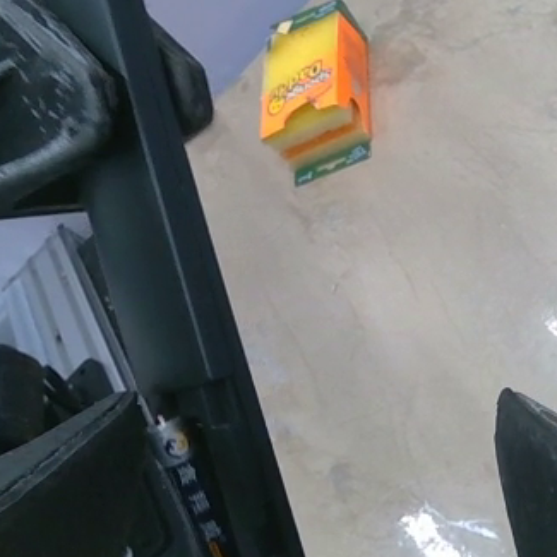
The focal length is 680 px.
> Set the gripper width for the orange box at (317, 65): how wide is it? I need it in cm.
8.6
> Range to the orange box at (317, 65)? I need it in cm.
51.0
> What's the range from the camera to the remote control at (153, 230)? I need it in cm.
13.2
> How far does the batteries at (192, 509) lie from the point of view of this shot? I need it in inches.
5.7
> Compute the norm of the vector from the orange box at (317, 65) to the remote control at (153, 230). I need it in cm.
41.9
